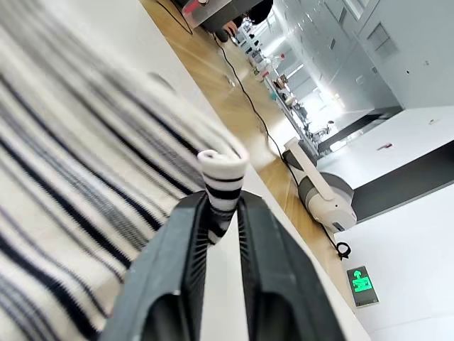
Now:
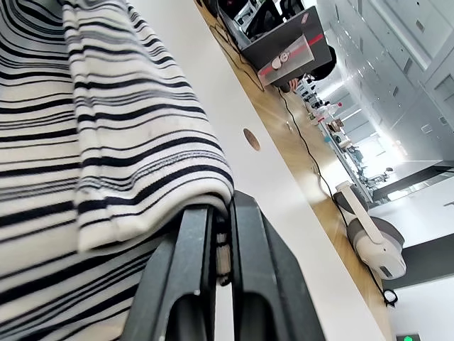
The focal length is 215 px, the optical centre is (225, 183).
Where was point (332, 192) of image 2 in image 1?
[281, 151]
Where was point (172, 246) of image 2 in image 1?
on the gripper
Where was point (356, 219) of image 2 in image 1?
[306, 177]
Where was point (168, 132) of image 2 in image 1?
out of view
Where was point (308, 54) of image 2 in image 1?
out of view
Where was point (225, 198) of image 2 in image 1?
moved
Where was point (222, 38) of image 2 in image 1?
out of view
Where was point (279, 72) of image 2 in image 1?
[208, 9]
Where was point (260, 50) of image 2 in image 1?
out of view
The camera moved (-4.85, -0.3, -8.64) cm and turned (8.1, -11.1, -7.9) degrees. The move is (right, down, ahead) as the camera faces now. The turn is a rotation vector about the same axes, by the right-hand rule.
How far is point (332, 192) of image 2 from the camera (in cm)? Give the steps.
Same point in image 1: (281, 151)
Lens distortion: small
With the camera's turn undone = (281, 151) rotated by (-8.1, 11.1, 7.9) degrees = (330, 192)
Shift in x = 330 - 332 = -2 px, too small to triangulate
Depth by eye: about 67.1 cm
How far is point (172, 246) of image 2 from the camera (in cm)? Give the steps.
Same point in image 1: it moves with the camera, so can't triangulate
Depth by eye: about 6.3 cm
